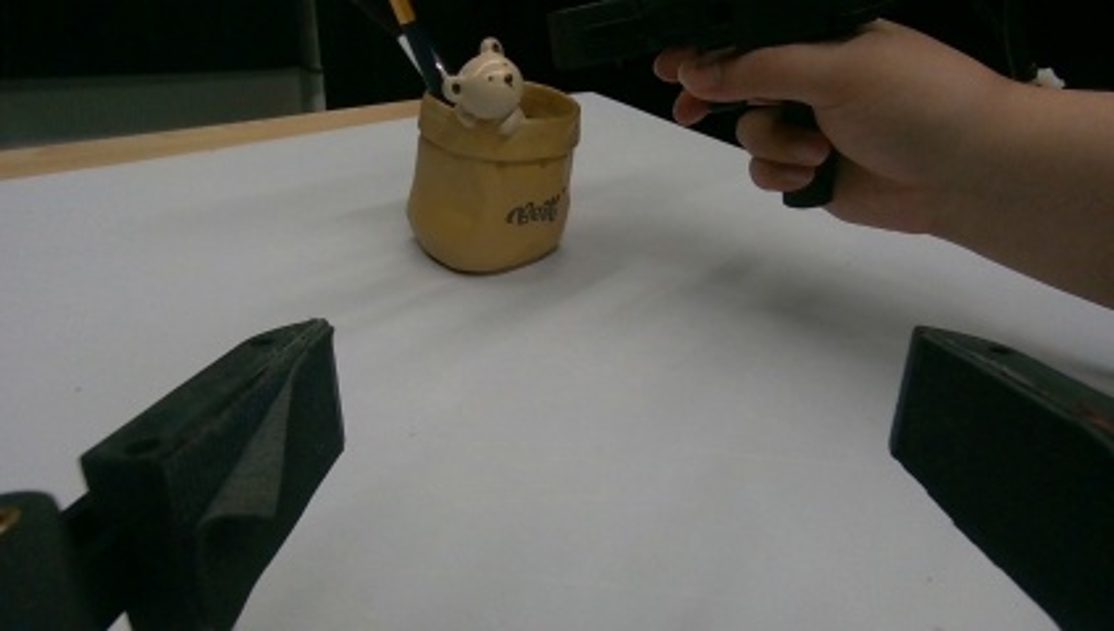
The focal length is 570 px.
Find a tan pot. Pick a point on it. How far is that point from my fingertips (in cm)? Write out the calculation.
Where the fingertips would meet: pixel (606, 354), depth ≈ 11.4 cm
Tan pot: pixel (490, 190), depth ≈ 26.2 cm
Forward = object depth - fingertip depth = 26.2 - 11.4 = 14.8 cm
Right of the fingertips ≈ -4.1 cm
Down from the fingertips ≈ -6.5 cm
Straight-line distance = √(forward² + right² + down²) = √(14.8² + (-4.1)² + (-6.5)²) = 16.7 cm
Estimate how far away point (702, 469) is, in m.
0.207
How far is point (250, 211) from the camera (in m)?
0.309
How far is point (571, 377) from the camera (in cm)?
23.7
